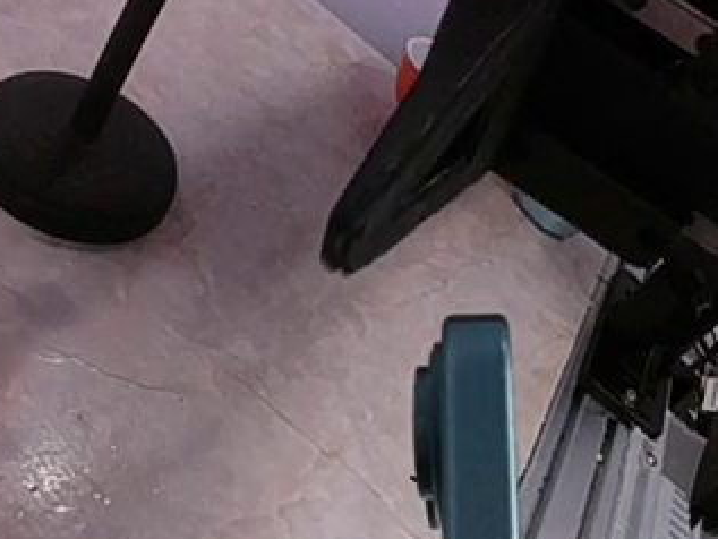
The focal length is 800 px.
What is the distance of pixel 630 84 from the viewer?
17.1 cm

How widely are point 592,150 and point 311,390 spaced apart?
0.22 m

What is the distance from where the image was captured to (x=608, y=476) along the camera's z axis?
446mm

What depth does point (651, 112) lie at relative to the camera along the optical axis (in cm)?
17.1

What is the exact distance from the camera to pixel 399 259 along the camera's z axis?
1.619ft

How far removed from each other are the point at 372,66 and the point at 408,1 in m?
0.13

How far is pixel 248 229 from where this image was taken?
0.43 metres

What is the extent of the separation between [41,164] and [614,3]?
0.27 metres

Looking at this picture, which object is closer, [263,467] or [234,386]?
[263,467]

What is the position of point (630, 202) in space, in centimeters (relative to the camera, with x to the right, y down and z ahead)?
(6.5, -1.6, 18.4)

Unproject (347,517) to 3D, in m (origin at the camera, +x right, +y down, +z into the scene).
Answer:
(-0.006, 0.104, 0.329)

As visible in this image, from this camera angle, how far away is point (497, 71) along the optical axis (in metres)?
0.15

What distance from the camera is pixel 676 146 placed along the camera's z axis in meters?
0.17

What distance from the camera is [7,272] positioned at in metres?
0.32

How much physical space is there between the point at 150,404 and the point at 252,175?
0.19 m

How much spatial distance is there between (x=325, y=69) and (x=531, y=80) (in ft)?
1.54

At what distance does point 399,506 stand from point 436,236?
231 mm

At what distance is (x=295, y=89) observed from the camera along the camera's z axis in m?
0.58

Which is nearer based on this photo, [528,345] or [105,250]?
[105,250]

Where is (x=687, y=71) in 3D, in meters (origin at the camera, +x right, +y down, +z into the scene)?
(0.069, -0.043, 0.158)

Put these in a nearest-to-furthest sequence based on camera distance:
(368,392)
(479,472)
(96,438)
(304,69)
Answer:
(479,472) → (96,438) → (368,392) → (304,69)

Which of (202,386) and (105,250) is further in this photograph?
(105,250)

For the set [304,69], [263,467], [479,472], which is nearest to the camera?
[479,472]
